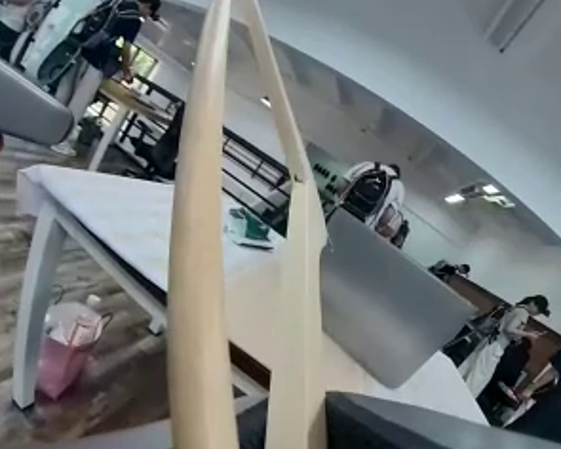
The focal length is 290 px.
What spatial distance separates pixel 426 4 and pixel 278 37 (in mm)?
1788

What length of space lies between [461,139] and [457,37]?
1229mm

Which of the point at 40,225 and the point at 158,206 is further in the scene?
the point at 158,206

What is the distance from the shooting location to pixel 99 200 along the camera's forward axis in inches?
21.80

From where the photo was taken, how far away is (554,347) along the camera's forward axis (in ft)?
8.352

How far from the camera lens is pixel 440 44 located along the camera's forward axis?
268.0 centimetres

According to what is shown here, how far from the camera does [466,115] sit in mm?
2633

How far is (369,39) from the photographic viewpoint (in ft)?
9.585

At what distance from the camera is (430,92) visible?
108.05 inches

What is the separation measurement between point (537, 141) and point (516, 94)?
1.881ft

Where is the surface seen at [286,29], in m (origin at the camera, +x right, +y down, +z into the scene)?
(0.036, -2.400, 3.209)

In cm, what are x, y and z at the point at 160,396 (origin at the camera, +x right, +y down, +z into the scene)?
(-53.9, 74.2, 109.4)

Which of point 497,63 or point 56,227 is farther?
point 497,63

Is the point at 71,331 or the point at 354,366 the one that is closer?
the point at 354,366

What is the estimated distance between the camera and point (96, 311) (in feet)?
3.073

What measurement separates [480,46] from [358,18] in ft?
4.673

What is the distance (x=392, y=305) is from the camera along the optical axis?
53.6 centimetres

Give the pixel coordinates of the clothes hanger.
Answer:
[200,328]
